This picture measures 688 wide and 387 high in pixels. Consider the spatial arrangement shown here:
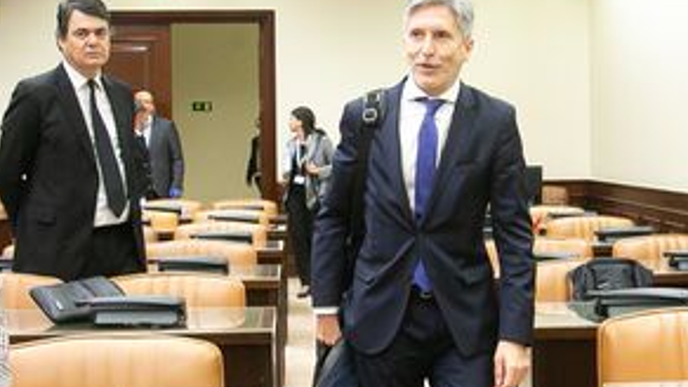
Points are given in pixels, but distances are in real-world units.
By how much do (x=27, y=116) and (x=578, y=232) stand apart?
4087 mm

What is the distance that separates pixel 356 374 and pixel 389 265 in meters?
0.29

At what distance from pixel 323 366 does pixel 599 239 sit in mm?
4019

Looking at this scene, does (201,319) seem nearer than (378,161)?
No

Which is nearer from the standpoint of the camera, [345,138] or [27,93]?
[345,138]

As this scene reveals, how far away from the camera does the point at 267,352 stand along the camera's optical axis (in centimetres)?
354

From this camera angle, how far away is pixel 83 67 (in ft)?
13.9

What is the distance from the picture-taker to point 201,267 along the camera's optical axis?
4.80 m

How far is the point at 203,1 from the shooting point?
12.3 m

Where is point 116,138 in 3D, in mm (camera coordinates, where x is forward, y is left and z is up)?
(4330, 724, 174)

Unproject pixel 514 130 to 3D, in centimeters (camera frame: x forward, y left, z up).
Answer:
(308, -40, 15)

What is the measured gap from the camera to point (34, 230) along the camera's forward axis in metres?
4.24

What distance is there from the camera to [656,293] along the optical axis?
151 inches

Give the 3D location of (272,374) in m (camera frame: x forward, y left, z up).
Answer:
(3.63, 0.20, -0.50)

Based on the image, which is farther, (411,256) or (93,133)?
(93,133)

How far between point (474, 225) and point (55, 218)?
1.68m

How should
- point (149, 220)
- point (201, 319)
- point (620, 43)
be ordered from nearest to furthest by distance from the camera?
point (201, 319), point (149, 220), point (620, 43)

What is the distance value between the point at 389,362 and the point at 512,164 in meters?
0.54

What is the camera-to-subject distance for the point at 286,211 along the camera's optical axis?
11323 mm

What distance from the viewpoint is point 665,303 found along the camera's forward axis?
3.84m

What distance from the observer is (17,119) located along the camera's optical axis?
4.18m

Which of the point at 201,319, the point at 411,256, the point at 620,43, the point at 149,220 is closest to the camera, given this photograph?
the point at 411,256

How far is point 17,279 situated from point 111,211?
1.34 feet
